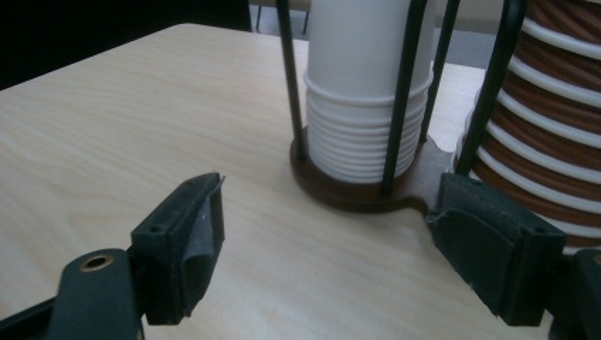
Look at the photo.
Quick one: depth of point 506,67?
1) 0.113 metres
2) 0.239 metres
1
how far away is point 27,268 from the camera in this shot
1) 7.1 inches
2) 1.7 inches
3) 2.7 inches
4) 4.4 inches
1
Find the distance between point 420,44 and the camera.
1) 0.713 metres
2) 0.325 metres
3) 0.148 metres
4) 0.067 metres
3
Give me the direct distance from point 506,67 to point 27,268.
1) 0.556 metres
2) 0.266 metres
2
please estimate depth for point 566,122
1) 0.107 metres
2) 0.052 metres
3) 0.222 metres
1
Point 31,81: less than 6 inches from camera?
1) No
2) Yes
1
